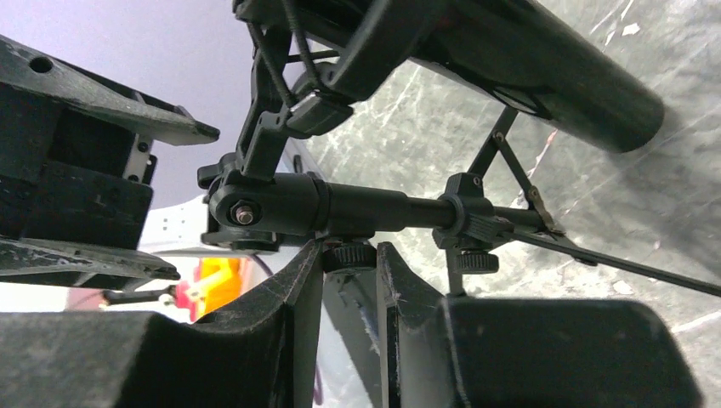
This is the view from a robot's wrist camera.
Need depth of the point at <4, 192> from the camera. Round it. In camera coordinates, the point at <4, 192> has a depth of 0.15 meters.
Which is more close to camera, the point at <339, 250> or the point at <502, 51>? Of the point at <339, 250> and the point at <502, 51>, the shallower in depth is the point at <502, 51>.
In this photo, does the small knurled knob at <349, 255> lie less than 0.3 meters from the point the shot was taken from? Yes.
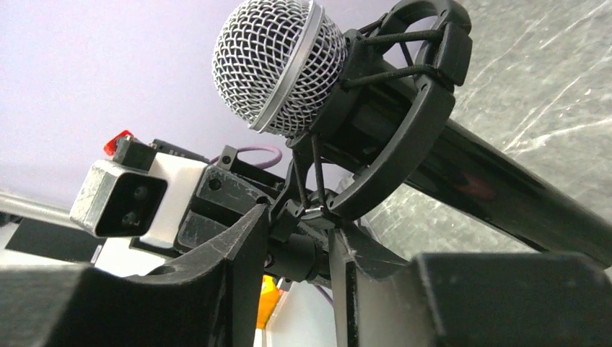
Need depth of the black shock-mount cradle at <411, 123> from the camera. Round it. In camera coordinates, the black shock-mount cradle at <411, 123> has a depth of 0.11 meters.
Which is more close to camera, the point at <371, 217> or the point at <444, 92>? Of the point at <371, 217> and the point at <444, 92>, the shallower in depth is the point at <444, 92>.
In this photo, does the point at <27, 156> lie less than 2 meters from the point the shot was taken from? Yes.
